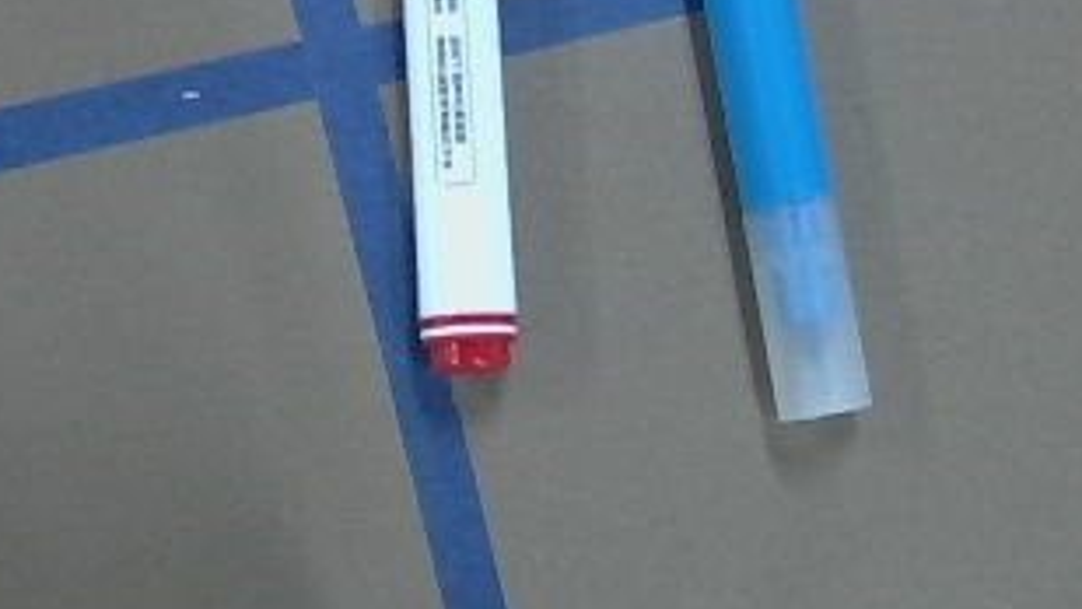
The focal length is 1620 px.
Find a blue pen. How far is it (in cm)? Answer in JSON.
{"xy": [761, 36], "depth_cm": 26.4}
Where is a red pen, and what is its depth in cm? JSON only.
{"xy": [439, 1], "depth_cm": 25.7}
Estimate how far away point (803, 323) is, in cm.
26.5
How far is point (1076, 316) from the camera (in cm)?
27.9
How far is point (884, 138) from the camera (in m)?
0.277
